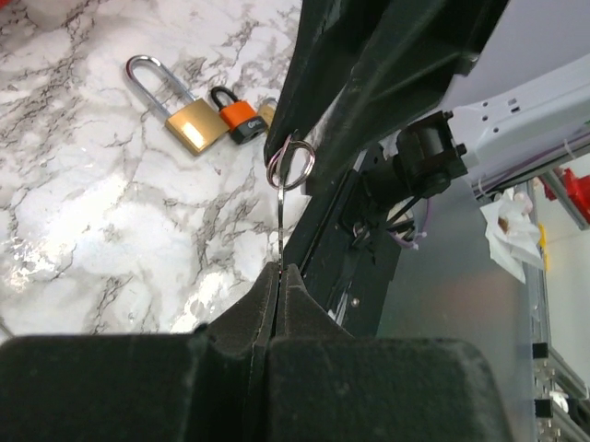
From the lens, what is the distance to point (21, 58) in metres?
0.302

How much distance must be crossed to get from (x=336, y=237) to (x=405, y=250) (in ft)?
0.456

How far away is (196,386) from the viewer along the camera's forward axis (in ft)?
0.128

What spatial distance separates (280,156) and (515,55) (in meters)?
0.661

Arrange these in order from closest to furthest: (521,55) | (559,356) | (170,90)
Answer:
(170,90)
(521,55)
(559,356)

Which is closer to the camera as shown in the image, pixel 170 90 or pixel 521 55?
pixel 170 90

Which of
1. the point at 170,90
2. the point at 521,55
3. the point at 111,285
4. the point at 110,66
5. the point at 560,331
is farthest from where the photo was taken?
the point at 560,331

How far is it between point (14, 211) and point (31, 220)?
1.3cm

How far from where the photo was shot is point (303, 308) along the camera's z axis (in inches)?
3.74

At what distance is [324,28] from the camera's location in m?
0.120

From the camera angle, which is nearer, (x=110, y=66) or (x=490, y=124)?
(x=110, y=66)

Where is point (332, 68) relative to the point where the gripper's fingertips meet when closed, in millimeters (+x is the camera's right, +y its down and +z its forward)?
(20, -81, -7)

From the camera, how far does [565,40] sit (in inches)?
22.28

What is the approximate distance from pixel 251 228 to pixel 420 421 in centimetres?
36.2

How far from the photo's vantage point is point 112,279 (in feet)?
0.936

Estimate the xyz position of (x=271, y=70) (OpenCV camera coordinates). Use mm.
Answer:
(-36, -217, 503)

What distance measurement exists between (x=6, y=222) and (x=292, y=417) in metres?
0.308

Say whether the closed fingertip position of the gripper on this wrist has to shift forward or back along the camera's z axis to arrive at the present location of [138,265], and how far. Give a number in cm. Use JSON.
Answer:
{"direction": "forward", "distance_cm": 15.2}

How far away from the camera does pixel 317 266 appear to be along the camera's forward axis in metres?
0.426

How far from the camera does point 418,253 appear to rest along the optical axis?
0.559 meters

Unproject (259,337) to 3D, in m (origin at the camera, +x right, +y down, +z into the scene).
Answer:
(-0.008, 0.023, 0.075)

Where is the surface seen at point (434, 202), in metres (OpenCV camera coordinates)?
(0.248, -0.042, 0.652)

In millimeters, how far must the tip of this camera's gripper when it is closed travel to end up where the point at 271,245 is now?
247

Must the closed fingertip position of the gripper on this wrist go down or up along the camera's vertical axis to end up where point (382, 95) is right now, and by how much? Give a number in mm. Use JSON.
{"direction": "up", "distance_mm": 64}

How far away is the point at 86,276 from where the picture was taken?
275 mm

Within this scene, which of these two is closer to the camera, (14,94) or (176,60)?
(14,94)

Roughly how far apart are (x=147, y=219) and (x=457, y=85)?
619mm
